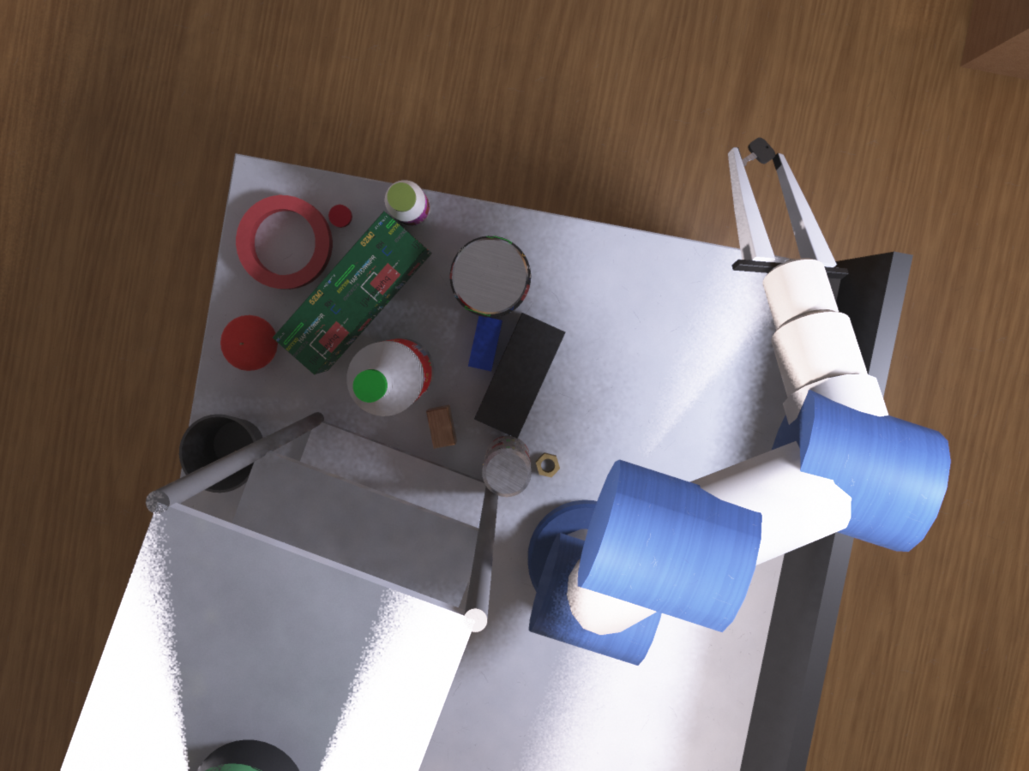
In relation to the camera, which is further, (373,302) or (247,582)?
(373,302)

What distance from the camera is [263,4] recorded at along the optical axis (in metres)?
2.030

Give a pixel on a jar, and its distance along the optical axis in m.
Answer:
(490, 276), 1.169 m

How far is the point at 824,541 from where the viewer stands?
46.68 inches

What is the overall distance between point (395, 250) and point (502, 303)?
5.42 inches

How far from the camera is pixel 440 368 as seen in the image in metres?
1.315

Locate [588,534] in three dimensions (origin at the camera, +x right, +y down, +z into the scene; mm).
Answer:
(60, 121, 904)

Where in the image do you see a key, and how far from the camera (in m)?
(760, 152), 1.048 m

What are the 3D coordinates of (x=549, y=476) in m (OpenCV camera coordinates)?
(0.041, 0.108, 1.309)

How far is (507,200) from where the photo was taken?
205.3 centimetres

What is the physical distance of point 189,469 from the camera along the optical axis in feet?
4.078

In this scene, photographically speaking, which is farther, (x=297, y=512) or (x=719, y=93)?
(x=719, y=93)

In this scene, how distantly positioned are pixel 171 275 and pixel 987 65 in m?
1.535

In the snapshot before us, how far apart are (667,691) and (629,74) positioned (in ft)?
3.849

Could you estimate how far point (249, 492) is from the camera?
101.8 centimetres

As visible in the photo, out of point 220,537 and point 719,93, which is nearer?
point 220,537

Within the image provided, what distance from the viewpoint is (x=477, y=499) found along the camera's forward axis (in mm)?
1309

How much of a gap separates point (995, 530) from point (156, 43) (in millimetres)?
1808

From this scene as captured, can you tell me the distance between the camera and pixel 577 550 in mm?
1102
